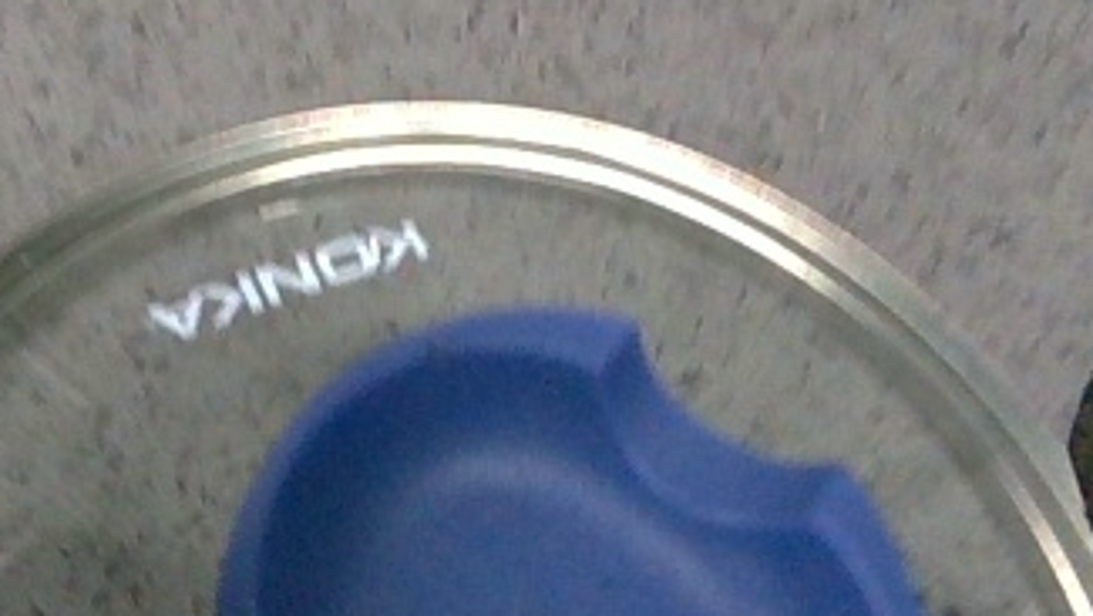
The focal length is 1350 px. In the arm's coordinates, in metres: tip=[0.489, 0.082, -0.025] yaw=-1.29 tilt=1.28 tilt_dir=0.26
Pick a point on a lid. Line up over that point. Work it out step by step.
Lid: at (146, 348)
Where the gripper would land: (483, 509)
Error right in the picture ~ -0.036 m
Error up in the picture ~ 0.045 m
Picture right, in the arm's axes = (cos(yaw), sin(yaw)) = (cos(-1.29), sin(-1.29)) = (0.277, -0.961)
Picture up, in the arm's axes = (-sin(yaw), cos(yaw)) = (0.961, 0.277)
Move = error right * picture right + error up * picture up = -0.036 * (0.277, -0.961) + 0.045 * (0.961, 0.277) = (0.033, 0.047) m
New position = tip + move = (0.489, 0.082) + (0.033, 0.047) = (0.522, 0.129) m
Length of the move = sqrt(0.033**2 + 0.047**2) = 0.057 m
Lined up already (within 0.02 m)? 0.057 >= 0.02, so no
